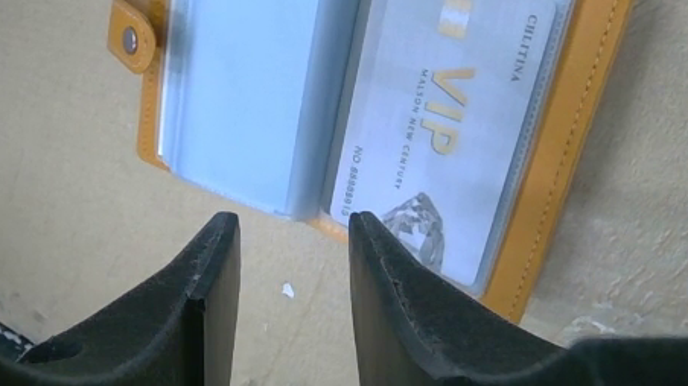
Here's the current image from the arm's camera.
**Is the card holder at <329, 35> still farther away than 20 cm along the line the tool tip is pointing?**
No

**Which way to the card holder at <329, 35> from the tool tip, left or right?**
right

